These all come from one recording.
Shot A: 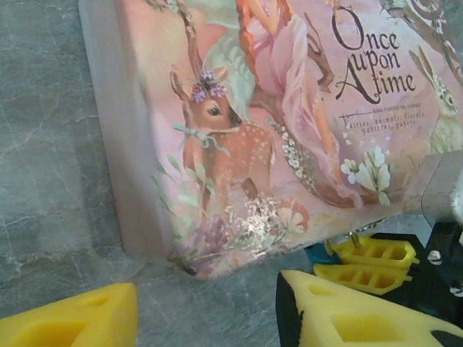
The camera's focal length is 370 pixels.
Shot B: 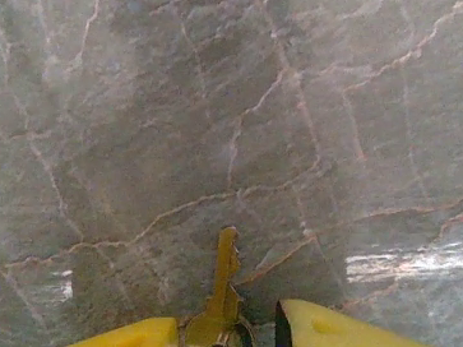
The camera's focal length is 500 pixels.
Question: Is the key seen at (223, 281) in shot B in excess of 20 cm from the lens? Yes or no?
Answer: no

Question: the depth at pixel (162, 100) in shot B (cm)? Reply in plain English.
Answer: 8.6 cm.

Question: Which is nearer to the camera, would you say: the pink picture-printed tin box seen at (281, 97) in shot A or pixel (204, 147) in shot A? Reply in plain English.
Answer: Pixel (204, 147) in shot A, I think.

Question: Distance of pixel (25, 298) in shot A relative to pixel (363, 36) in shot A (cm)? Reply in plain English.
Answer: Approximately 23.8 cm.

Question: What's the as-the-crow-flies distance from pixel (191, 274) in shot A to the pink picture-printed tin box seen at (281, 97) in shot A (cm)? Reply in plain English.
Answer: Best guess: 9.2 cm.

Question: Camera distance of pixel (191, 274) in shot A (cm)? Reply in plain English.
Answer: Estimated at 14.6 cm.

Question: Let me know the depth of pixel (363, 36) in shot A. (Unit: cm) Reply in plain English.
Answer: Approximately 22.1 cm.

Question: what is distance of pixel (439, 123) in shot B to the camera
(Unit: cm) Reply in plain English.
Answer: Pixel (439, 123) in shot B sits about 9.0 cm away.

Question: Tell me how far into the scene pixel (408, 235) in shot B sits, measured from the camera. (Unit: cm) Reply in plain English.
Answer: About 9.7 cm from the camera.

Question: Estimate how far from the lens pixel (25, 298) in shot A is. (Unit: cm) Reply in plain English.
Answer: That's 18.3 cm.

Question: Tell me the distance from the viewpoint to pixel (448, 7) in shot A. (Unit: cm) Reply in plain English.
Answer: Estimated at 45.9 cm.

